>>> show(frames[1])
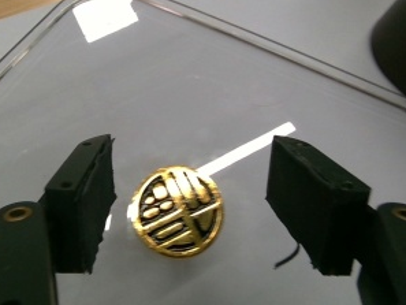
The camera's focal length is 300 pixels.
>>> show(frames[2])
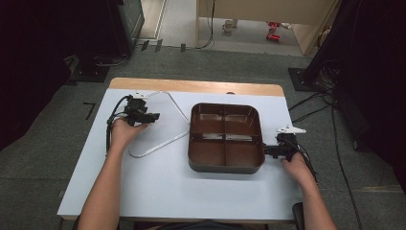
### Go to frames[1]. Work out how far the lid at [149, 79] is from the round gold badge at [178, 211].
8.0 cm

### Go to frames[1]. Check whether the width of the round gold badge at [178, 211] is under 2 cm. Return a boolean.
False

